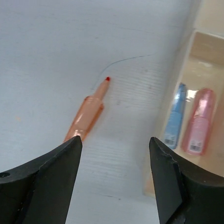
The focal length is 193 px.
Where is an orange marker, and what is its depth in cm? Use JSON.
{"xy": [86, 113], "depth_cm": 25.0}
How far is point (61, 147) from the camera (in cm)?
11.9
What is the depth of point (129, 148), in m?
0.261
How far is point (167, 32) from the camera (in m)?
0.251
